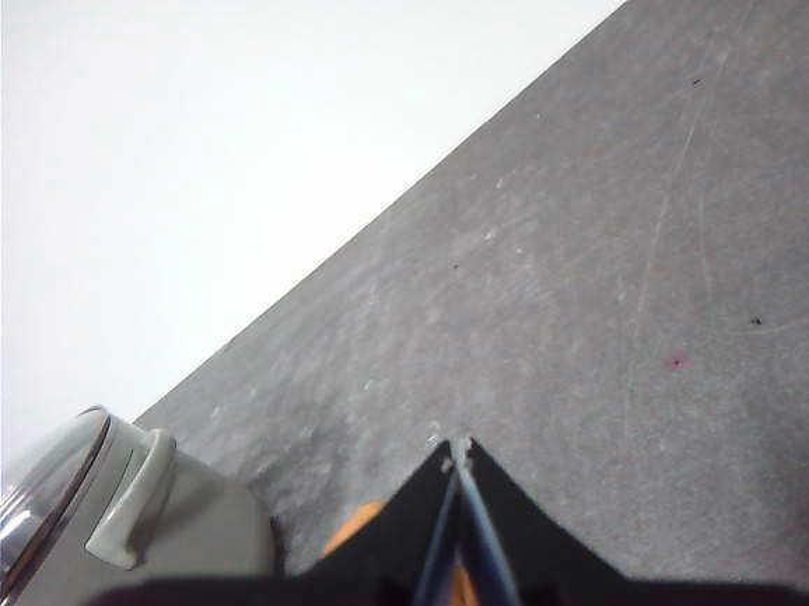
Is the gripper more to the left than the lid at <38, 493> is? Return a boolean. False
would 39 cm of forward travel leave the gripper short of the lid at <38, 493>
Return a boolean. False
